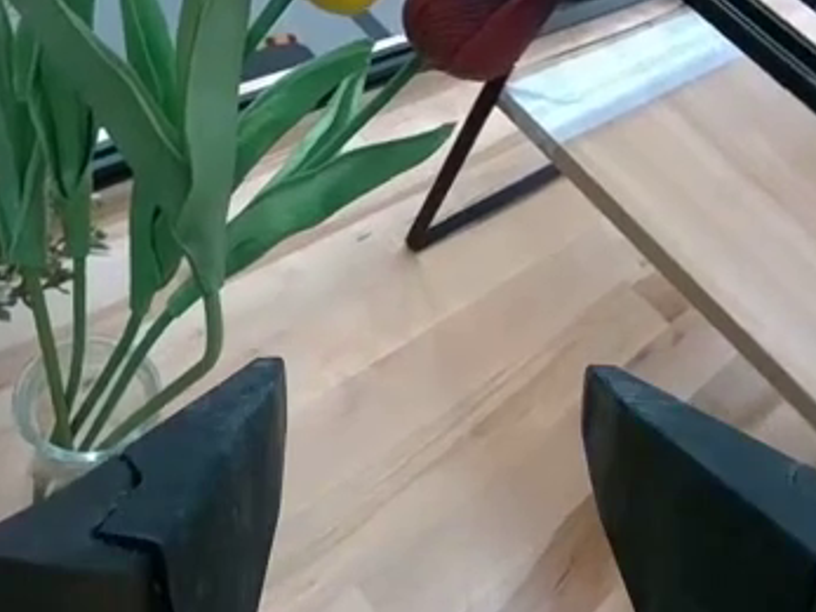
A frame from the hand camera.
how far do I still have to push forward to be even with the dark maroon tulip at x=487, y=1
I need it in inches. 4.2 in forward.
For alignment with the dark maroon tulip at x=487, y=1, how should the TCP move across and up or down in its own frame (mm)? You'd move 17 mm right and 54 mm up.
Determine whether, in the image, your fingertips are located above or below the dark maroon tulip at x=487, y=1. In the image, the fingertips are below the dark maroon tulip at x=487, y=1.
